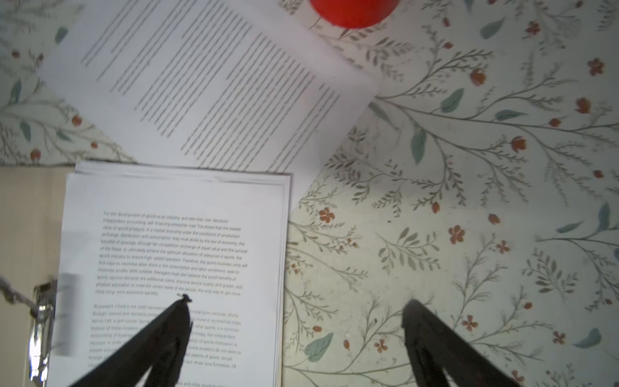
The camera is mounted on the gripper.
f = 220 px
The forward distance from the fingertips along the approach axis to the page near (160, 238) is 0.11 m.
The lateral offset of the page near (160, 238) from the gripper fingertips is 0.14 m to the left.
The gripper is lined up with the red pen cup once it moves 0.05 m to the right and 0.13 m up.
